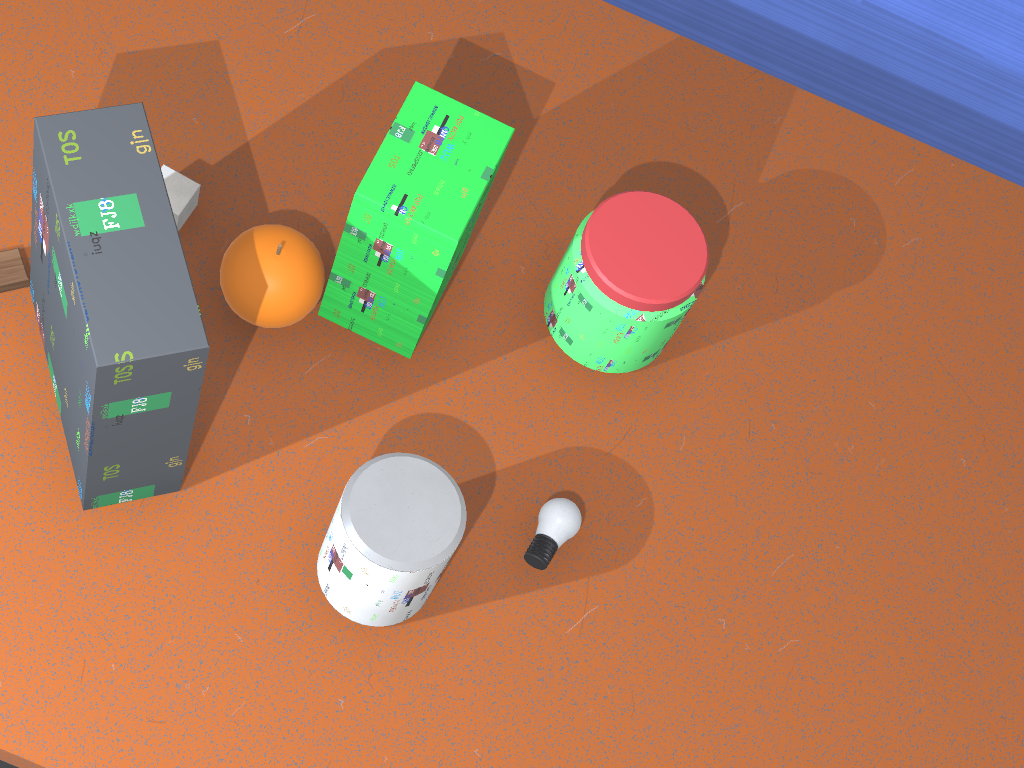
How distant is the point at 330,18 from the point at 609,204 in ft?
0.908

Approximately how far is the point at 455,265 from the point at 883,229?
33.1 cm

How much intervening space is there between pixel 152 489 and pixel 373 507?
16.1 centimetres

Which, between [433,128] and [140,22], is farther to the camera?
[140,22]

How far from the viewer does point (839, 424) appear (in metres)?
1.388

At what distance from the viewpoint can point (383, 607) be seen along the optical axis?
121.5 cm

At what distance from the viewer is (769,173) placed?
1464 mm

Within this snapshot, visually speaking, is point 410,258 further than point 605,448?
No

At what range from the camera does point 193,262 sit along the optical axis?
133.0 centimetres

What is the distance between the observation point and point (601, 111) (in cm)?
145.4

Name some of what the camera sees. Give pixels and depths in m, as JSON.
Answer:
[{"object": "can", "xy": [390, 539], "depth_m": 1.160}, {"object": "jar", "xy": [626, 281], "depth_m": 1.276}]

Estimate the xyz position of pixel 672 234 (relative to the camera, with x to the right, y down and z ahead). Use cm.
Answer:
(10.3, -9.6, 129.8)

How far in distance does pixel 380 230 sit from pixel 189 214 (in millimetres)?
185

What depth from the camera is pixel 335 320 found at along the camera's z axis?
1.330 metres

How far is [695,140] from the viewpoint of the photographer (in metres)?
1.462

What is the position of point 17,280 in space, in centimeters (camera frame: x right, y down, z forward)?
(-31.4, -6.6, 128.4)

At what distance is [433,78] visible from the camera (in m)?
1.433
